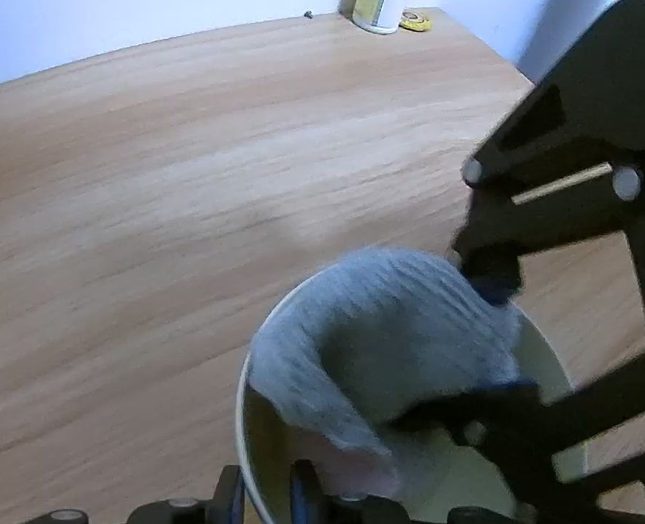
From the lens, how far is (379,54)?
1.343ft

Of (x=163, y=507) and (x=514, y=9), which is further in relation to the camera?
(x=514, y=9)

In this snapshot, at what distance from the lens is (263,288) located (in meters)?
0.25

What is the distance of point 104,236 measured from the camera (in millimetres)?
249

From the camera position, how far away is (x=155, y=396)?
20.7cm

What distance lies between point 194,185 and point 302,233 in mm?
63

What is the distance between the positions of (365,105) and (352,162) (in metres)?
0.06

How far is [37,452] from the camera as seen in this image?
0.18m

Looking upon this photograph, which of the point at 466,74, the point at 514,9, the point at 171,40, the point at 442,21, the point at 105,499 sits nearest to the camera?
the point at 105,499

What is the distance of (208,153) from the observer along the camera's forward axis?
11.73 inches

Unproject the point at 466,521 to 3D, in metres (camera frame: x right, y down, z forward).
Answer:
(0.027, 0.045, 0.087)

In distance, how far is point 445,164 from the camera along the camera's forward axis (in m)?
0.34

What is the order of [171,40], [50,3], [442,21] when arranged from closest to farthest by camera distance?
[50,3] < [171,40] < [442,21]

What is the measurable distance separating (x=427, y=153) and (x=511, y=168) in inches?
8.30

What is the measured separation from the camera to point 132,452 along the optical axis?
0.19m

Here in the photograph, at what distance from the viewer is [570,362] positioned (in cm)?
26.6

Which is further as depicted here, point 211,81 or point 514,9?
point 514,9

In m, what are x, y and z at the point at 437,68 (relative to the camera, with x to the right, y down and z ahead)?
(0.094, -0.159, 0.418)

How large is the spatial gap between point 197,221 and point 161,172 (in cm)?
4.0

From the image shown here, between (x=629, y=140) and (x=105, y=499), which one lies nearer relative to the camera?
(x=629, y=140)

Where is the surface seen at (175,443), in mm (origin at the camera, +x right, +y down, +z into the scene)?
(-57, 70, 198)

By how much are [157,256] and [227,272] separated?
0.113ft

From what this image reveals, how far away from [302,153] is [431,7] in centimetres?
29.1
